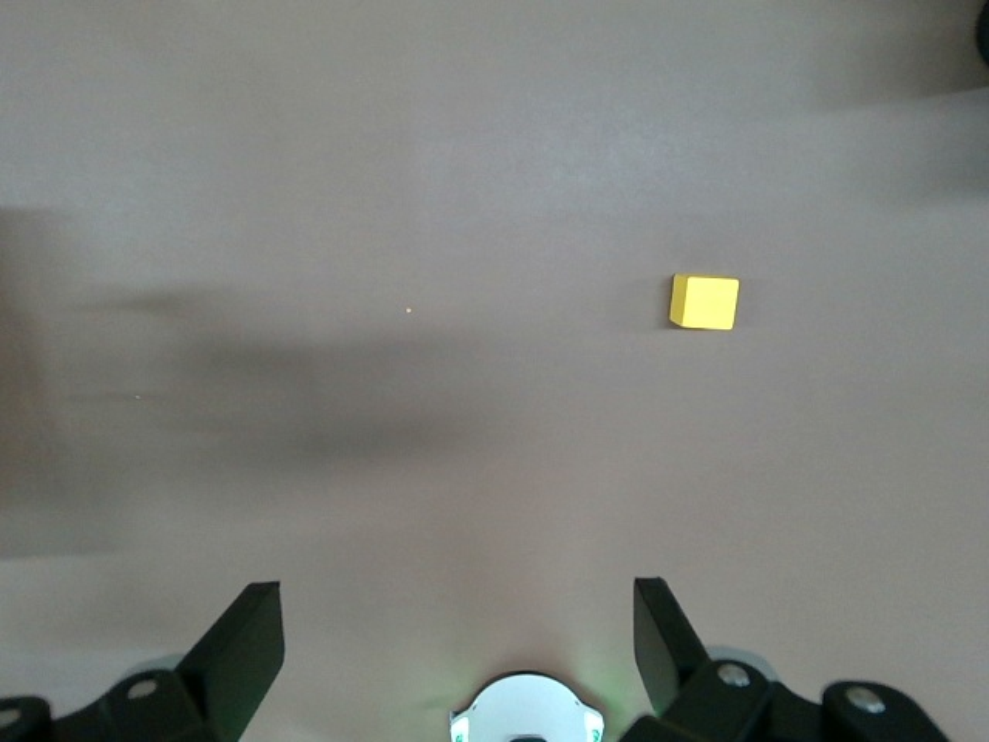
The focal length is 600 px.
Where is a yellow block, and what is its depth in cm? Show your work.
Pixel: (706, 302)
Endpoints: (671, 299), (735, 305)
Size in the image = sqrt((735 - 671)**2 + (305 - 299)**2) = 64 px
Actual size ~ 6.2 cm
Distance = focal length * actual size / size in the image = 600 * 6.2 / 64 = 58.1 cm
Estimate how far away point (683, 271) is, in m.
0.612
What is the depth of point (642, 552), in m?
0.686
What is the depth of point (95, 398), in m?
0.652
